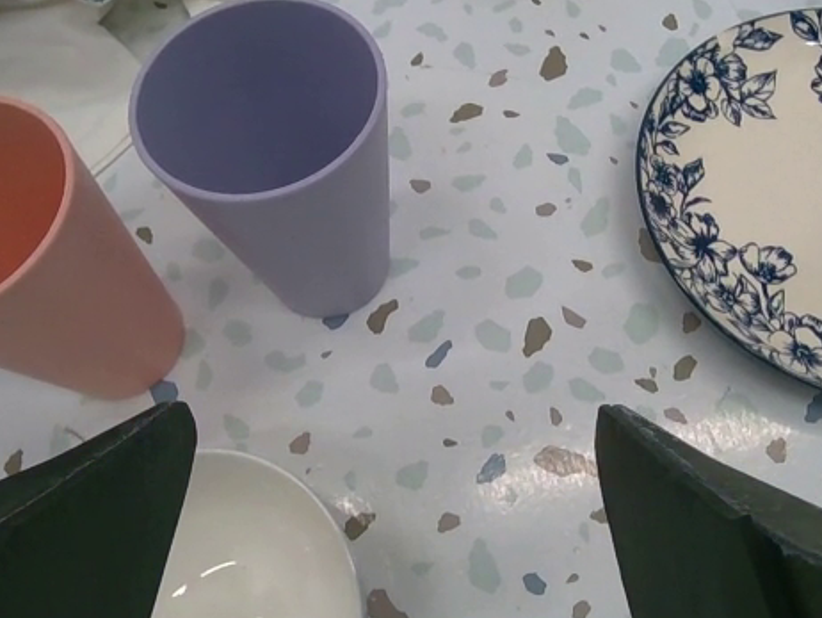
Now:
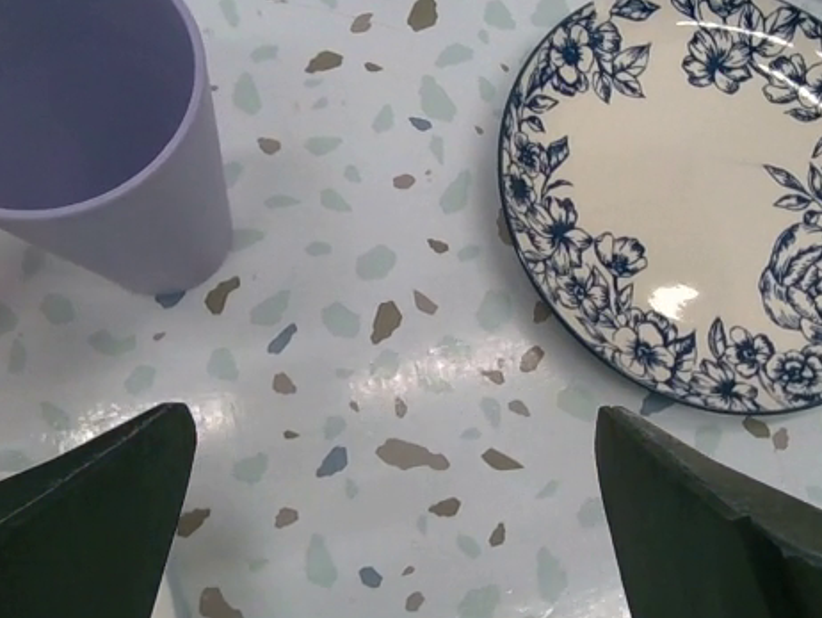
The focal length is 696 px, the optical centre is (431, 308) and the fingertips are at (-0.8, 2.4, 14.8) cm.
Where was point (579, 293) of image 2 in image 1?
[729, 299]
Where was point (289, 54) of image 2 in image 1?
[434, 108]
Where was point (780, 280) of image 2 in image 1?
out of view
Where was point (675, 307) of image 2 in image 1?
out of view
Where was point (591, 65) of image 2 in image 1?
[719, 93]
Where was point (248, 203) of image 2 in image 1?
[403, 236]
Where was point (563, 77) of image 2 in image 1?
[692, 105]
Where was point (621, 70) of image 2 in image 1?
[749, 96]
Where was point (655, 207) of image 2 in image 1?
[798, 217]
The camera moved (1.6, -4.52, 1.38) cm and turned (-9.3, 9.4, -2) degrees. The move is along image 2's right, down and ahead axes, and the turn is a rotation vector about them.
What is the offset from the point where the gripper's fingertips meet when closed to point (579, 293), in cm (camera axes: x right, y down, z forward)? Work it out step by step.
Same point in image 1: (729, 299)
Lens distortion: small
With the camera's turn undone = (729, 299) rotated by (9.3, -9.4, 2) degrees = (607, 196)
Disparity in y = 196 - 293 = -97 px
Pixels from centre = 196 - 308 = -112 px
Depth = (focal length * move down - pixels from centre * move ahead) / disparity = (696 * (-4.52) - (-112) * 1.38) / (-97) = (-3145.92 - (-154.56)) / (-97) = -2991.36 / (-97) = 30.8 cm
Right of the camera = (x - centre x) * depth / focal length = (579 - 431) * 30.8 / 696 = 6.5 cm
Down from the camera = (y - centre y) * depth / focal length = (293 - 308) * 30.8 / 696 = -0.7 cm
Offset = (right, down, depth) - fingertips = (6.5, -0.7, 30.8) - (-0.8, 2.4, 14.8) = (7.3, -3.1, 16.0) cm
Would the fingertips close on that exact spot? no
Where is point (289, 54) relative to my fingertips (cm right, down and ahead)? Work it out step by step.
Same point in image 1: (434, 108)
Lens distortion: small
With the camera's turn undone = (434, 108) rotated by (9.3, -9.4, 2) degrees = (325, -27)
Disparity in y = -27 - 54 = -81 px
Pixels from centre = -27 - 308 = -335 px
Depth = (focal length * move down - pixels from centre * move ahead) / disparity = (696 * (-4.52) - (-335) * 1.38) / (-81) = (-3145.92 - (-462.3)) / (-81) = -2683.62 / (-81) = 33.1 cm
Right of the camera = (x - centre x) * depth / focal length = (289 - 431) * 33.1 / 696 = -6.8 cm
Down from the camera = (y - centre y) * depth / focal length = (54 - 308) * 33.1 / 696 = -12.1 cm
Offset = (right, down, depth) - fingertips = (-6.8, -12.1, 33.1) - (-0.8, 2.4, 14.8) = (-6.0, -14.5, 18.3) cm
Would the fingertips close on that exact spot? no
